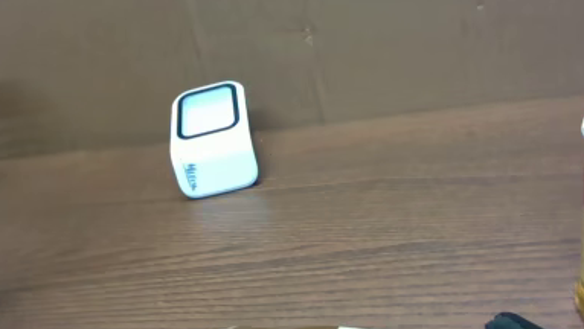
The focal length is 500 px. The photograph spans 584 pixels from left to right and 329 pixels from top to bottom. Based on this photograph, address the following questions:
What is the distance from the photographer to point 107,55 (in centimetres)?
68.4

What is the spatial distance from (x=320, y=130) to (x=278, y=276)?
0.276 m

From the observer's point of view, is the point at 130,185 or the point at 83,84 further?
the point at 83,84

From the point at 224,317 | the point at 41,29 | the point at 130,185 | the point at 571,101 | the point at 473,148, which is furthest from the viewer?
the point at 41,29

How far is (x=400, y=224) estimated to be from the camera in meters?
0.427

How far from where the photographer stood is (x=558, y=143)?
0.487 m

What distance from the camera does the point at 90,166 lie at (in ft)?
2.306

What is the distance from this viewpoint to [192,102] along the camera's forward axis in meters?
0.573

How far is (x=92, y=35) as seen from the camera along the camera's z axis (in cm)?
67.5

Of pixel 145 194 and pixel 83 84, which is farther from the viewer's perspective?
pixel 83 84

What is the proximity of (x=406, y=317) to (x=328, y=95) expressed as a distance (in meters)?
0.354

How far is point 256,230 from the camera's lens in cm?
46.5

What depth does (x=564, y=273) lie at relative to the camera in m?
0.344

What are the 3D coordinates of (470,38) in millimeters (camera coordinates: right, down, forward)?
(196, -140, 563)

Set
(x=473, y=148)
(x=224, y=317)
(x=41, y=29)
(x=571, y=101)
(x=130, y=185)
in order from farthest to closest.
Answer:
(x=41, y=29) > (x=130, y=185) > (x=571, y=101) > (x=473, y=148) > (x=224, y=317)

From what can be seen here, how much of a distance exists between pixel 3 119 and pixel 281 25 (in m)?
0.521

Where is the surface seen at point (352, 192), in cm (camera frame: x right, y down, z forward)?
(5.8, 2.7, 48.7)

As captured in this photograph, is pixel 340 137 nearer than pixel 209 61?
Yes

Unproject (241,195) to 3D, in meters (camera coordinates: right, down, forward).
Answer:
(-0.055, 0.033, 0.531)

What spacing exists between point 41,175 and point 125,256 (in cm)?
33.6

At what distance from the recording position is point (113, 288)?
0.430 m

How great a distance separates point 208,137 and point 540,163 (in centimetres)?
32.0

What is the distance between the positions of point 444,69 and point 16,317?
515 millimetres
